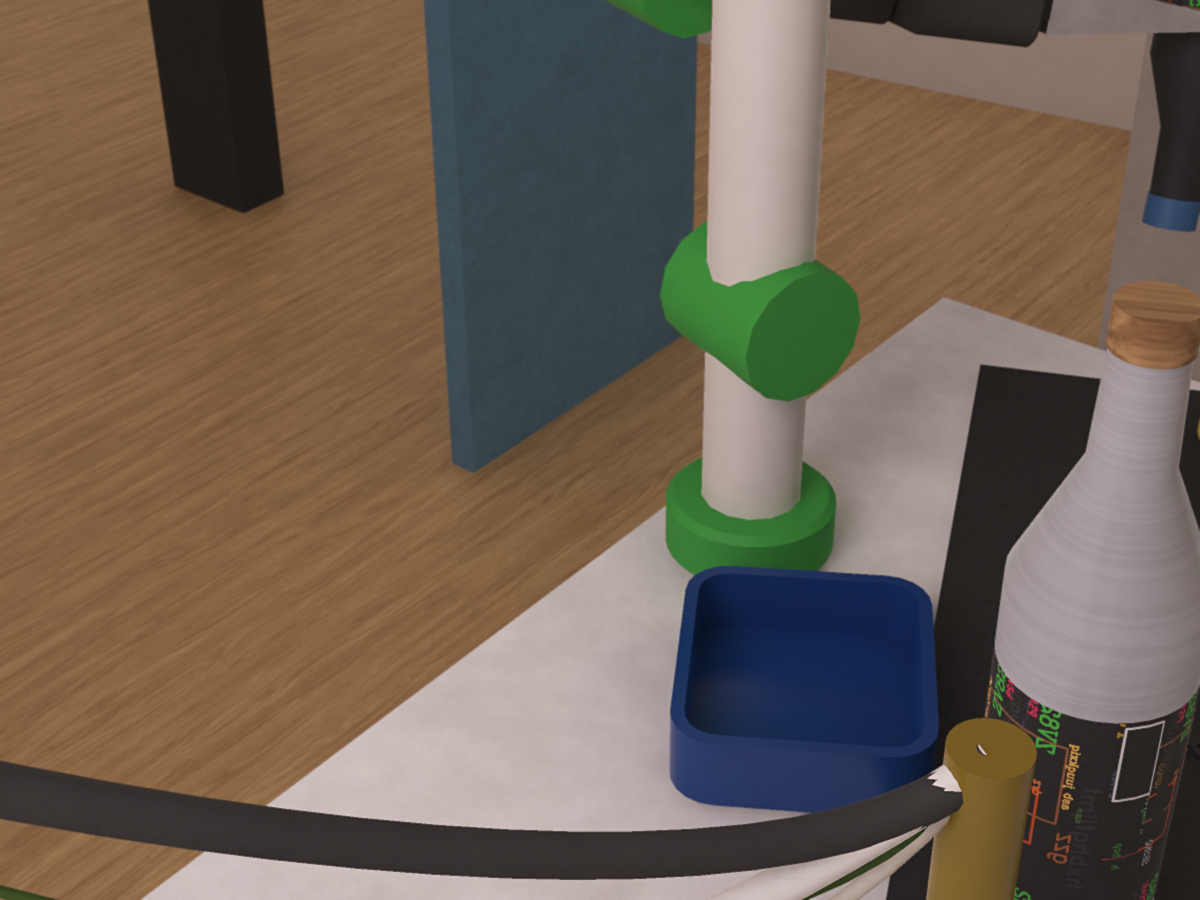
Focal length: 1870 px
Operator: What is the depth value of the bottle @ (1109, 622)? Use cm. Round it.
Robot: 65 cm
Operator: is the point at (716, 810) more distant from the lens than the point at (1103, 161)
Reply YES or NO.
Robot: NO
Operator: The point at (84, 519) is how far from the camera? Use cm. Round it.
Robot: 266 cm
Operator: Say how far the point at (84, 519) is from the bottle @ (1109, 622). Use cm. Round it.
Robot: 220 cm
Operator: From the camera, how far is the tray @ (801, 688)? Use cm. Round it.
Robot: 92 cm
